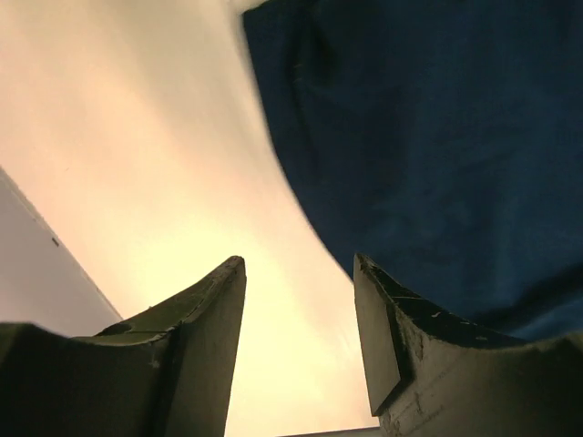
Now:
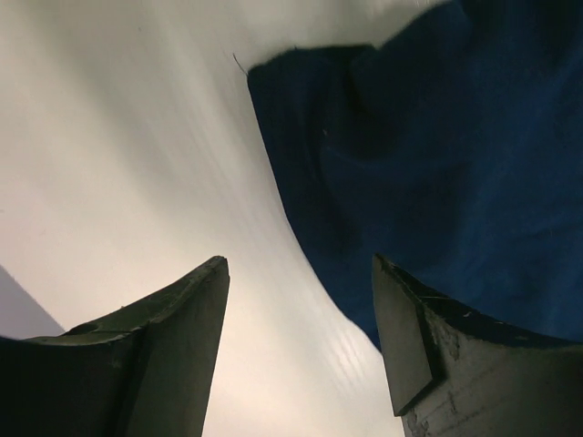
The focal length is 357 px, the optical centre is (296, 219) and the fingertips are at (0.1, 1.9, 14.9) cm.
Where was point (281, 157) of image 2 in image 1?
[270, 95]
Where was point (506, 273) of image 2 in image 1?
[462, 205]
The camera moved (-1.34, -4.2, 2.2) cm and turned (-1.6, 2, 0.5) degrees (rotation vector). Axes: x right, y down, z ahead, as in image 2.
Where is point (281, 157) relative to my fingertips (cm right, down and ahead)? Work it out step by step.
Same point in image 1: (270, 95)
Lens distortion: small
Without the rotation = (270, 95) rotated by (1.6, -2, -0.5) degrees = (256, 84)
Disparity in y = 84 - 157 = -73 px
Pixels from centre = 84 - 219 = -135 px
Depth = (focal length * move down - pixels from centre * move ahead) / disparity = (357 * (-4.2) - (-135) * 2.2) / (-73) = (-1499.4 - (-297)) / (-73) = -1202.4 / (-73) = 16.5 cm
Right of the camera = (x - centre x) * depth / focal length = (281 - 296) * 16.5 / 357 = -0.7 cm
Down from the camera = (y - centre y) * depth / focal length = (157 - 219) * 16.5 / 357 = -2.9 cm
From the fingertips = (right, down, depth) - fingertips = (-0.7, -2.9, 16.5) - (0.1, 1.9, 14.9) = (-0.8, -4.8, 1.6) cm
If I closed now, would that point be between the fingertips? no
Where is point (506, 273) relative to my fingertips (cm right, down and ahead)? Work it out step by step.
Same point in image 1: (462, 205)
Lens distortion: small
Without the rotation = (462, 205) rotated by (1.6, -2, -0.5) degrees = (447, 194)
Disparity in y = 194 - 273 = -79 px
Pixels from centre = 194 - 219 = -25 px
Depth = (focal length * move down - pixels from centre * move ahead) / disparity = (357 * (-4.2) - (-25) * 2.2) / (-79) = (-1499.4 - (-55)) / (-79) = -1444.4 / (-79) = 18.3 cm
Right of the camera: about 11.0 cm
Down from the camera: about 2.8 cm
From the fingertips = (right, down, depth) - fingertips = (11.0, 2.8, 18.3) - (0.1, 1.9, 14.9) = (10.9, 0.9, 3.4) cm
If I closed now, would that point be between the fingertips? no
